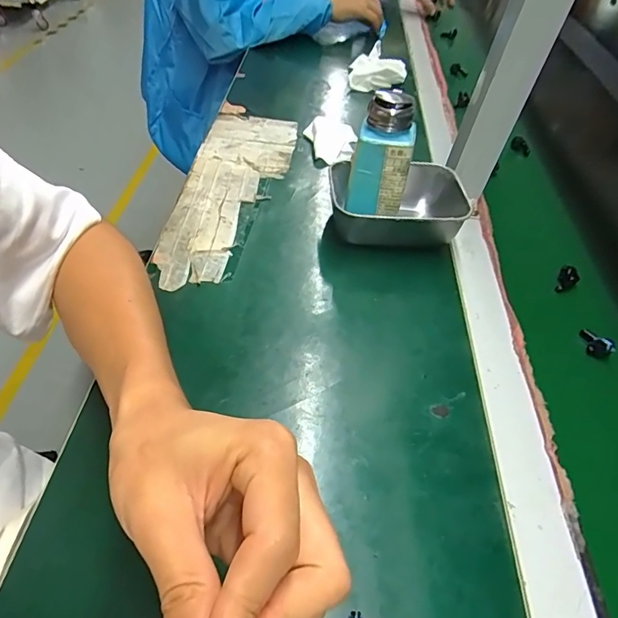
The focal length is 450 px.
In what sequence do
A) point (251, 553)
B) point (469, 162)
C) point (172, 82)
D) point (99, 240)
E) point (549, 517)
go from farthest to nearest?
1. point (172, 82)
2. point (469, 162)
3. point (99, 240)
4. point (549, 517)
5. point (251, 553)

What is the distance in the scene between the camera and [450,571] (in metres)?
0.26

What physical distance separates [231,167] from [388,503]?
433 millimetres

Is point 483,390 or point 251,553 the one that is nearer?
point 251,553

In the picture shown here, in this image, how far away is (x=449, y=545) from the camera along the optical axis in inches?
10.69

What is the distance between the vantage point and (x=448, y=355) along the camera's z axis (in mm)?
384

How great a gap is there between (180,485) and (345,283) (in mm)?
309

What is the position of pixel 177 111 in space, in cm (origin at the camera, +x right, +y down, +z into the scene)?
(-30.7, -45.3, 105.4)

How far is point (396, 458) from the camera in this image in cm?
31.1

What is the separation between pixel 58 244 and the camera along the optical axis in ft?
1.05

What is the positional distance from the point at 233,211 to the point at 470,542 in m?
0.38

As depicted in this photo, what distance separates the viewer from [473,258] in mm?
490

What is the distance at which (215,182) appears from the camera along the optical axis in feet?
1.74

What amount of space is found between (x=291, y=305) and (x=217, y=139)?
0.31 meters

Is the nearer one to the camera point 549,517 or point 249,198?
point 549,517

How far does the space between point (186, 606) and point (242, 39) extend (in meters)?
0.94

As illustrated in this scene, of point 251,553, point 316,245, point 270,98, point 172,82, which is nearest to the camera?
point 251,553

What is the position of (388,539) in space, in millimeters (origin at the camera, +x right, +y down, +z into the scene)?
(49, 144, 271)

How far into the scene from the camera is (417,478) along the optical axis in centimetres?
30.1

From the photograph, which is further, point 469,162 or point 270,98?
point 270,98

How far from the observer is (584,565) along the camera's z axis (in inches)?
10.82

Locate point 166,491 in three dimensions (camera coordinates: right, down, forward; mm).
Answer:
(-54, 69, 159)

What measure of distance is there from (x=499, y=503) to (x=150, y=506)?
0.24 m
